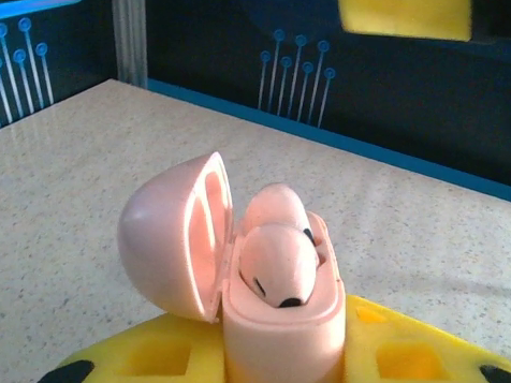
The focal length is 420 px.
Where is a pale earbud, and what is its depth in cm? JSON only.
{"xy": [277, 254], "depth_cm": 6.6}
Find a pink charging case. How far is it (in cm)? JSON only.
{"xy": [179, 240], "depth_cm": 6.0}
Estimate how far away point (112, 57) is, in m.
0.735
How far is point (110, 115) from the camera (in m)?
0.636
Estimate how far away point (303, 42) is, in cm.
64.6
